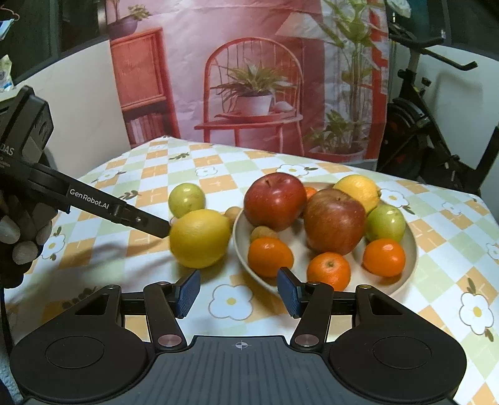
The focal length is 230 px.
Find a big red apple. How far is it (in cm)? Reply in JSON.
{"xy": [276, 198], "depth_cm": 22.2}
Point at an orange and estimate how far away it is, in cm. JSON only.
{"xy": [330, 269], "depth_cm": 16.9}
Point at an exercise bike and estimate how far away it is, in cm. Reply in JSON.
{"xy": [414, 151], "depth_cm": 90.3}
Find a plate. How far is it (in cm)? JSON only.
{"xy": [293, 236], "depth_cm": 24.7}
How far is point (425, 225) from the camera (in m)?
0.242
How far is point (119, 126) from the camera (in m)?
1.049
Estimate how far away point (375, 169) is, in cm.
115.5
